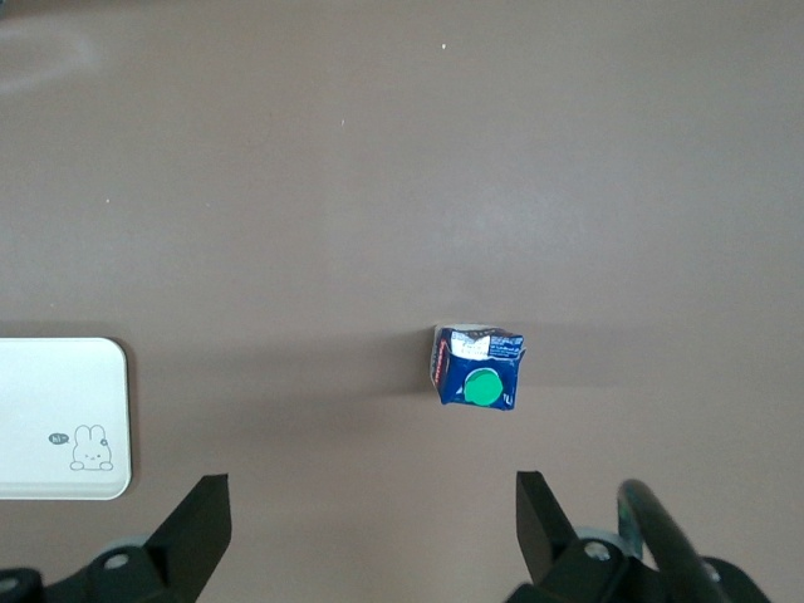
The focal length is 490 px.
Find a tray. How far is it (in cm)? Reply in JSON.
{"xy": [63, 421], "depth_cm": 65.0}
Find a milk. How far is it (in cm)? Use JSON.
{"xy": [476, 372], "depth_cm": 42.8}
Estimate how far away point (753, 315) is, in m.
0.610
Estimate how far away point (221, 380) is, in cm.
64.5
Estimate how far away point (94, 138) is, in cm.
63.1
